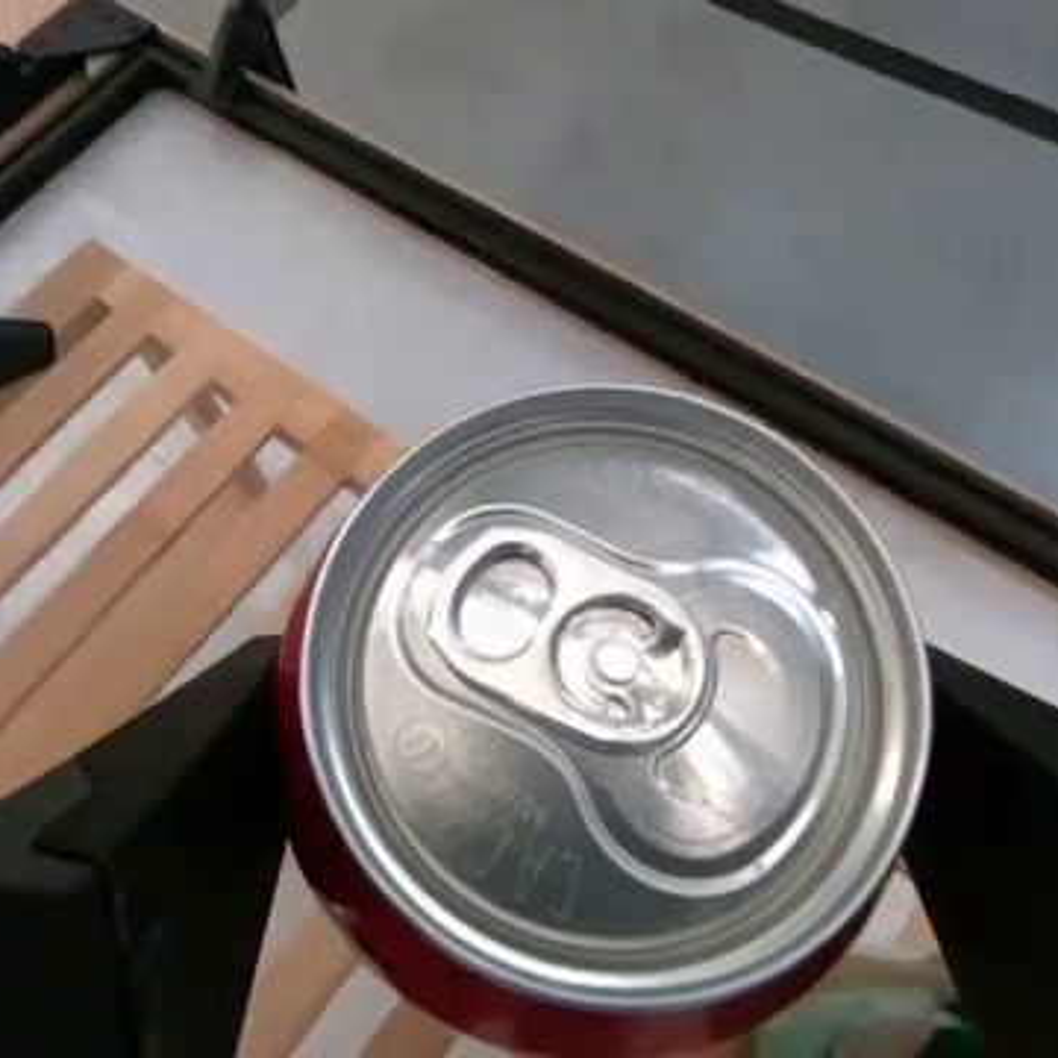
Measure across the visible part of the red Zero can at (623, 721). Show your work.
Actual size ~ 5.6 cm
Edge pixels: (286, 738), (926, 706)
Size in pixels = sqrt((926 - 286)**2 + (738 - 706)**2) = 641 px
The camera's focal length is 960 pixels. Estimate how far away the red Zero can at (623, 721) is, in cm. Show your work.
Depth = focal length * actual size / size in pixels = 960 * 5.6 / 641 = 8.4 cm
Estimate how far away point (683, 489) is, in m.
0.094
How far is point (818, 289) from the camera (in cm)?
149.3
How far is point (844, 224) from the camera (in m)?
1.547
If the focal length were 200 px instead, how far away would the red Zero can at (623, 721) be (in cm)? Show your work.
Depth = focal length * actual size / size in pixels = 200 * 5.6 / 641 = 1.7 cm
